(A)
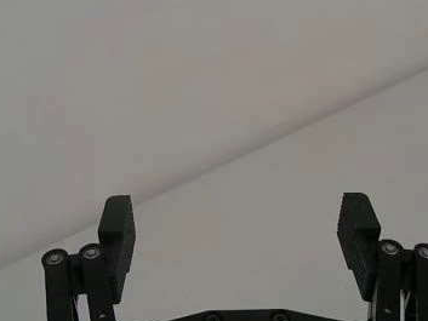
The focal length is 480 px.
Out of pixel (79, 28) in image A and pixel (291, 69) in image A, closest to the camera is pixel (79, 28) in image A.
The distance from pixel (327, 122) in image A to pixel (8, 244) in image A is 33.3 cm.
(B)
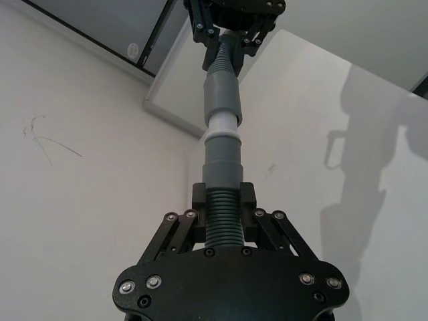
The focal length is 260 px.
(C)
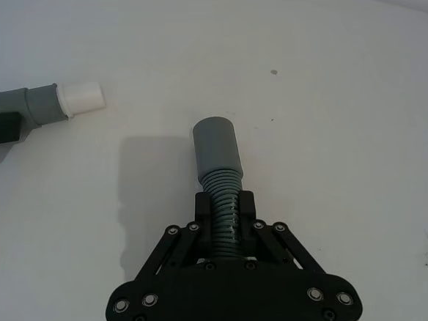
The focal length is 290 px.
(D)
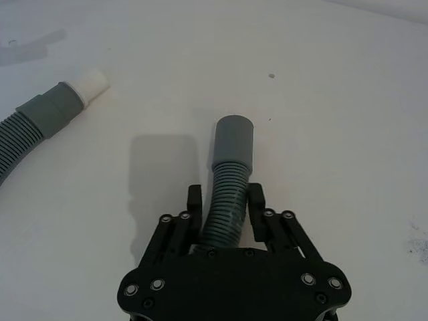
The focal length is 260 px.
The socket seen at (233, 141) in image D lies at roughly 18.2 cm from the camera.
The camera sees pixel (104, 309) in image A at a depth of 13.8 cm.
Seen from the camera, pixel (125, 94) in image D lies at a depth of 23.9 cm.
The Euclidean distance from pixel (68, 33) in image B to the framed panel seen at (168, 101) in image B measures 90.0 cm.
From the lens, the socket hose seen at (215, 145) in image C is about 18.3 cm away.
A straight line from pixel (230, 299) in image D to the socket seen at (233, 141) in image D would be 10.8 cm long.
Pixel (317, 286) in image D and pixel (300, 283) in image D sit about 0.6 cm from each other.
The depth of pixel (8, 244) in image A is 42.5 cm.
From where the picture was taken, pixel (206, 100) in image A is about 45.4 cm away.
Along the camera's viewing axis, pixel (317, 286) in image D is 10.1 cm out.
